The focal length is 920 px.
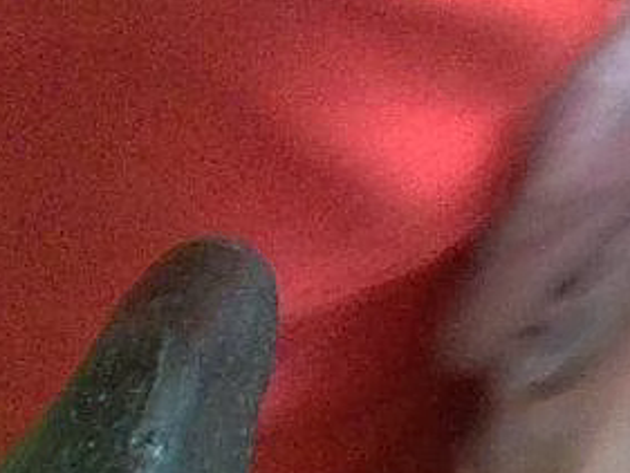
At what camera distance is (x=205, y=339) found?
0.08 m

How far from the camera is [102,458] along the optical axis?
6.5 cm

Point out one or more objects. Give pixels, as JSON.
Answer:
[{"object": "red beanbag", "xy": [261, 3]}]

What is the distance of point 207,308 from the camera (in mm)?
84

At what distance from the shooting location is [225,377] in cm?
7.9
